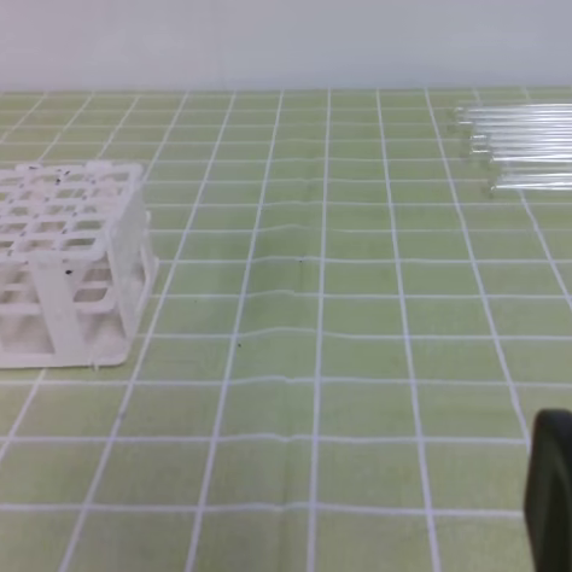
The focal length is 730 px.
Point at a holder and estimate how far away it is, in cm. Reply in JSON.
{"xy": [30, 258], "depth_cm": 34.3}
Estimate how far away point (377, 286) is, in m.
0.45
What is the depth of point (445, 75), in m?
0.75
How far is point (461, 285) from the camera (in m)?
0.45
